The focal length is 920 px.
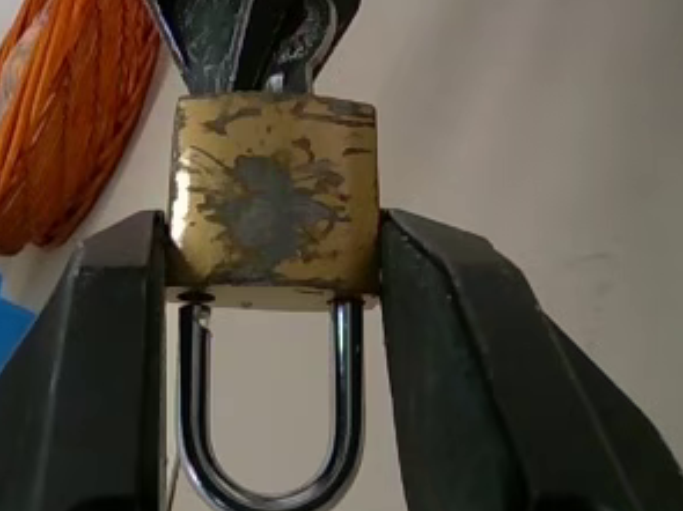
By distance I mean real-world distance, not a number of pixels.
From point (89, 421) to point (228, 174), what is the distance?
4.1 cm

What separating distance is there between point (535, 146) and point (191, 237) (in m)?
0.133

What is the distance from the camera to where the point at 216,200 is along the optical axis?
0.320 feet

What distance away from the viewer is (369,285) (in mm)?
99

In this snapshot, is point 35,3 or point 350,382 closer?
point 350,382

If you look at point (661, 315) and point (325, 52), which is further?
point (661, 315)

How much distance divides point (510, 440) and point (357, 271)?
0.035m

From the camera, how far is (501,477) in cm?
6.6

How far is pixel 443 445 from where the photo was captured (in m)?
0.077

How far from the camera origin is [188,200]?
3.85 inches

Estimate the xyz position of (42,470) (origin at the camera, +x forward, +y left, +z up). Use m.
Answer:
(0.060, 0.020, -0.014)

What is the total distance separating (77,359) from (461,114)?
0.188 meters

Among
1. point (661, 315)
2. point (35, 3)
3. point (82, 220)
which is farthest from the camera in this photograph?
point (35, 3)

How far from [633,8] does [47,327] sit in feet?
0.552

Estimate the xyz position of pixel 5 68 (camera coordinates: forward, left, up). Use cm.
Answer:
(58.6, 22.5, 12.6)

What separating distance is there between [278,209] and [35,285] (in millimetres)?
502

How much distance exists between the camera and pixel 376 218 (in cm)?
10.2

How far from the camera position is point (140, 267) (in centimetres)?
8.1

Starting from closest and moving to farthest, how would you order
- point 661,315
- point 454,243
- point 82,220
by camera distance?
point 454,243
point 661,315
point 82,220

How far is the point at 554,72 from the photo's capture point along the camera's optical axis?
0.717ft

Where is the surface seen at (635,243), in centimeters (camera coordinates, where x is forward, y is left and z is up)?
(18.0, -5.4, 0.2)

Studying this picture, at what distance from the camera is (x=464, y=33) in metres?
0.257

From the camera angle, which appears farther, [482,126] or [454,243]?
[482,126]
